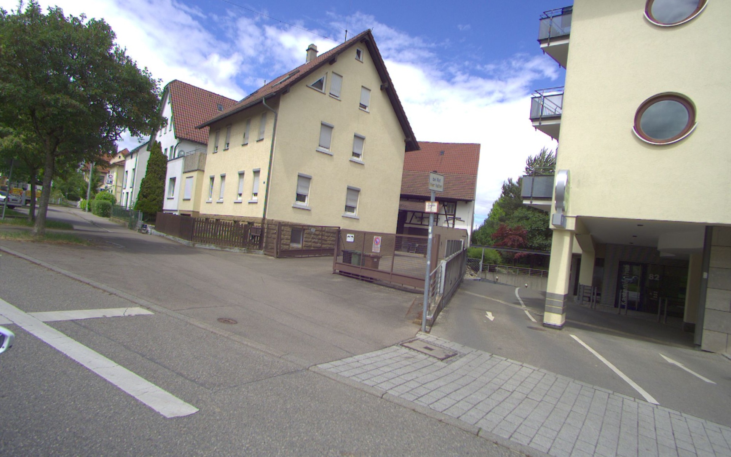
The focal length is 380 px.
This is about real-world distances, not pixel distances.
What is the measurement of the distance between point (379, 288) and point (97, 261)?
7.81m

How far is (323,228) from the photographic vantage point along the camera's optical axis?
66.7 ft

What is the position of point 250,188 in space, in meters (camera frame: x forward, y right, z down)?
(20.12, -6.26, -2.59)

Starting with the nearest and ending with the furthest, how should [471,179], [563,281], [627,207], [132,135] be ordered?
[627,207] → [563,281] → [132,135] → [471,179]

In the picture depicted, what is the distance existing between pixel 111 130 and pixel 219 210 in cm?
1116

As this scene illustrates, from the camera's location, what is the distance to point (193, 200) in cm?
2568

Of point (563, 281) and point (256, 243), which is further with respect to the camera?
point (256, 243)

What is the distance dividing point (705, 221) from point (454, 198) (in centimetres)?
2888

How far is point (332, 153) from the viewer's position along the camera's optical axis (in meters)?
20.6

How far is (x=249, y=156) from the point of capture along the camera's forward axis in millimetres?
20560

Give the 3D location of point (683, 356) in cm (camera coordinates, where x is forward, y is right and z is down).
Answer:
(857, 722, 258)

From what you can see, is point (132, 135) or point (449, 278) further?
point (132, 135)

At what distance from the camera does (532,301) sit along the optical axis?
16.8 metres

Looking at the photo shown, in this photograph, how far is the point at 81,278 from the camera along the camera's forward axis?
294 inches

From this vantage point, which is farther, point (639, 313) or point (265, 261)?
point (639, 313)

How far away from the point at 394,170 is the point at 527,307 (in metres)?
12.3

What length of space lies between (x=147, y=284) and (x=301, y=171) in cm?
1233

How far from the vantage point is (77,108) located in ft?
35.6

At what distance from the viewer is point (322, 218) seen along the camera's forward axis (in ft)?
67.4

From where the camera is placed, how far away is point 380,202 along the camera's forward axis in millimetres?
23275

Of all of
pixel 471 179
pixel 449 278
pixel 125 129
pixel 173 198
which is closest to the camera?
pixel 449 278

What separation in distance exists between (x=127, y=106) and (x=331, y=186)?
10.4 metres

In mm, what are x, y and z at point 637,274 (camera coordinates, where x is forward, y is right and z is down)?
(21479, 15472, 1932)
